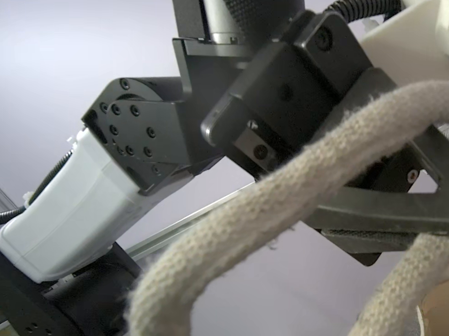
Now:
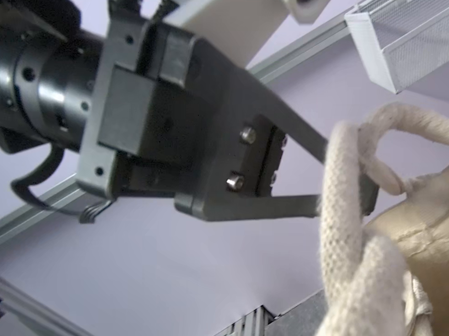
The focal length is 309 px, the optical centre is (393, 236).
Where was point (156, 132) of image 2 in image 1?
moved
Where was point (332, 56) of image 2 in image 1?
hidden
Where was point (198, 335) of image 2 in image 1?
out of view
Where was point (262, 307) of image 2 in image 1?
out of view
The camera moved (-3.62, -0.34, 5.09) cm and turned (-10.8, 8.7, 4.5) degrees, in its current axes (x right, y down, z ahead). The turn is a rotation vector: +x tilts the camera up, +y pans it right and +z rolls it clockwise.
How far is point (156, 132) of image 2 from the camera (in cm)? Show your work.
Same point in image 1: it moved, so can't triangulate
Estimated depth ≈ 11.5 cm
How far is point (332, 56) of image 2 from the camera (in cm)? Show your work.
Same point in image 1: hidden, so can't triangulate
Estimated depth ≈ 54.7 cm
